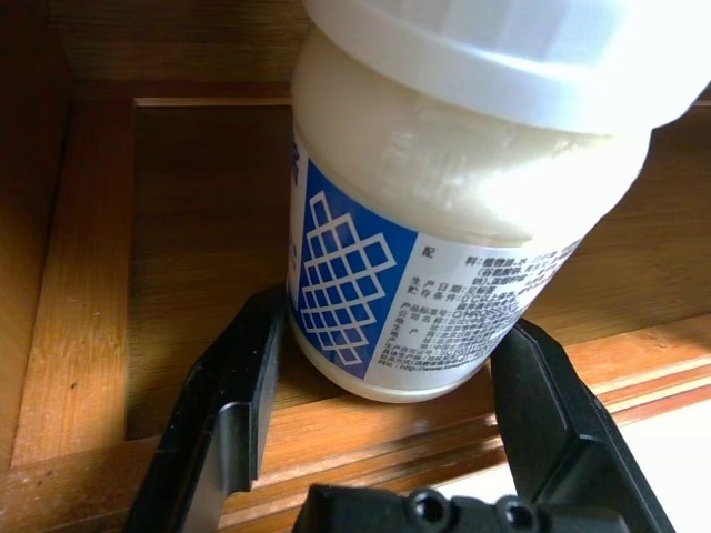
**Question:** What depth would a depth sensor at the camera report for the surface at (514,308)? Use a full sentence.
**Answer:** The surface at (514,308) is at a depth of 7.6cm.

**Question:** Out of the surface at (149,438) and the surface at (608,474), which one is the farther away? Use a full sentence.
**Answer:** In this photo, of the surface at (149,438) and the surface at (608,474), the more distant one is the surface at (149,438).

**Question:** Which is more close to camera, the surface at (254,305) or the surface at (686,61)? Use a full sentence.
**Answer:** Of the surface at (686,61) and the surface at (254,305), the one nearer the lens is the surface at (686,61).

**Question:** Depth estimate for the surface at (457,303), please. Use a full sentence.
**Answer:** The surface at (457,303) sits 7.0cm from the camera.

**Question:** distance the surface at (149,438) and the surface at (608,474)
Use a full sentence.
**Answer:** The direct distance between the surface at (149,438) and the surface at (608,474) works out to 8.8cm.

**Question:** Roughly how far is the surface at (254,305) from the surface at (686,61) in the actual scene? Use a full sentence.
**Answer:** The surface at (254,305) and the surface at (686,61) are 8.0cm apart.

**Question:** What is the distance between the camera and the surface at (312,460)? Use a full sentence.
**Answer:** The surface at (312,460) lies at roughly 9.3cm from the camera.

